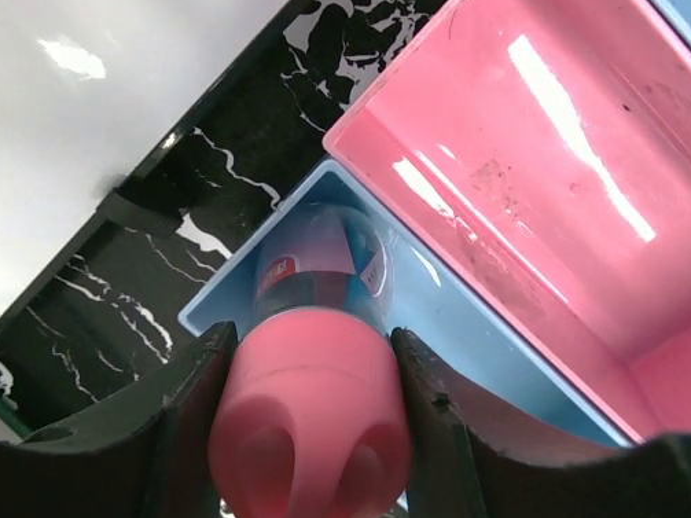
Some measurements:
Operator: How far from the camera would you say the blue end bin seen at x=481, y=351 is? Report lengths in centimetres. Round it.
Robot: 24 centimetres.
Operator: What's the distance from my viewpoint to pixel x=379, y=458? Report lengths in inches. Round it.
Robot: 4 inches.
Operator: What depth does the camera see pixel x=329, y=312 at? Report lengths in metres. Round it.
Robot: 0.12 metres.
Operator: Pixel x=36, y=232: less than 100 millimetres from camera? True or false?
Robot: False.
